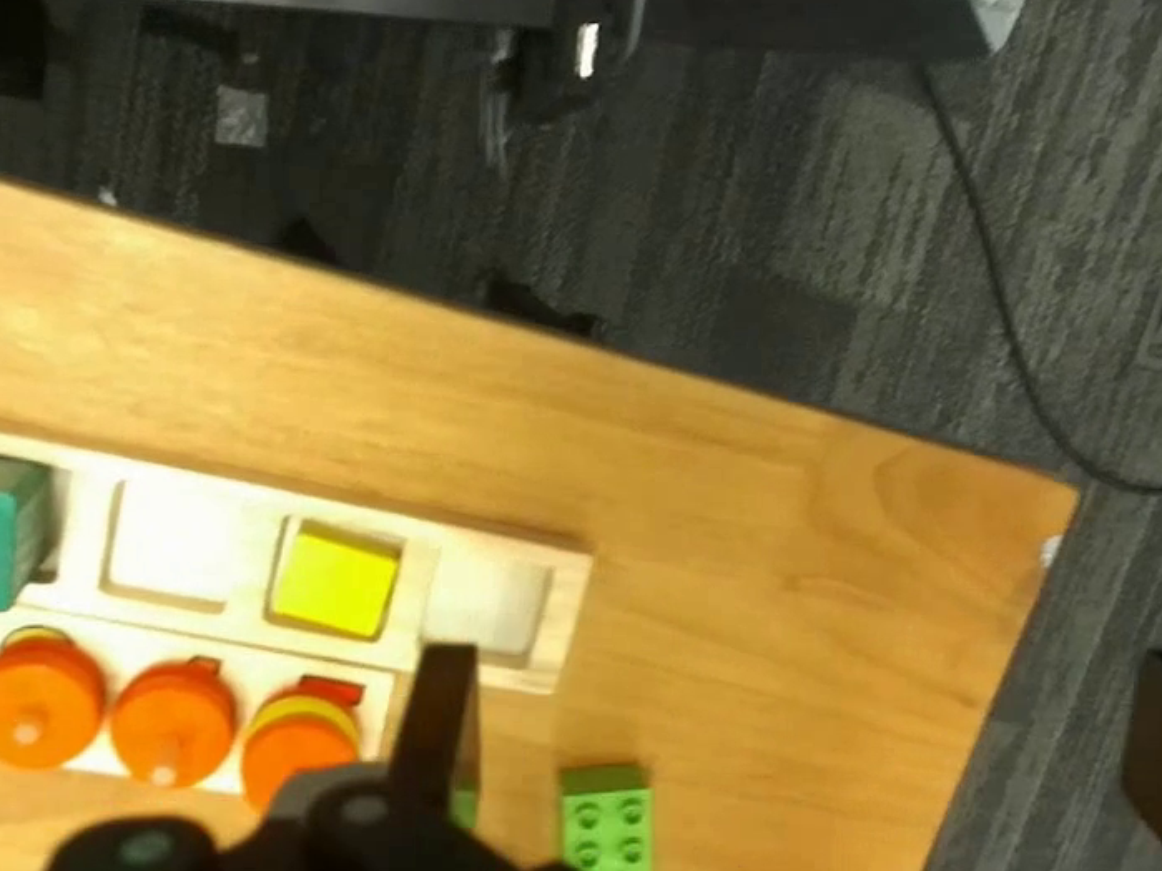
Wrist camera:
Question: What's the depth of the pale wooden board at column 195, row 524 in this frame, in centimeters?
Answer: Depth: 38.0 cm.

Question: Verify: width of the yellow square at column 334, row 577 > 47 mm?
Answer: No

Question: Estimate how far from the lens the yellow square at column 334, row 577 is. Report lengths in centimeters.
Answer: The camera is 38.4 cm from the yellow square at column 334, row 577.

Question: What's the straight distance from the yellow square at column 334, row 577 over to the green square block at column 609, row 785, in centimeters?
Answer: roughly 12.2 cm

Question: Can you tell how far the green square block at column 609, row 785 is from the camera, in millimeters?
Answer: Its depth is about 426 mm.

